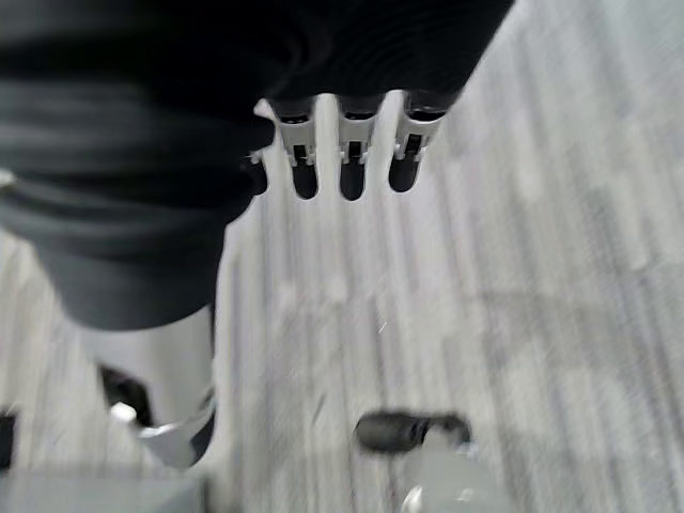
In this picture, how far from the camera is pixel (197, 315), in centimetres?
6.2

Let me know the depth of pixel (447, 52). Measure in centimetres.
7.8

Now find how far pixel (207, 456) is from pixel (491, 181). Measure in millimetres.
731

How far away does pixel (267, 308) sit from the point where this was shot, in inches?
26.2

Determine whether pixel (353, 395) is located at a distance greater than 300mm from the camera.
yes

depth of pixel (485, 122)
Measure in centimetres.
63.2

